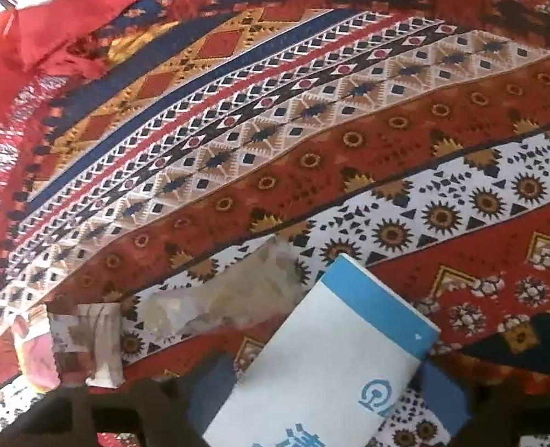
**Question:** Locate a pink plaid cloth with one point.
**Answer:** There isn't a pink plaid cloth in this view.

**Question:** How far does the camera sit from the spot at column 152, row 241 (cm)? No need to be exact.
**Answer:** ~21 centimeters

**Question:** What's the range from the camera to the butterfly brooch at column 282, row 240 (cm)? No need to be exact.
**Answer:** This photo doesn't show any butterfly brooch.

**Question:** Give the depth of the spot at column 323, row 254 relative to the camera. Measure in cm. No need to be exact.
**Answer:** ~18 centimeters

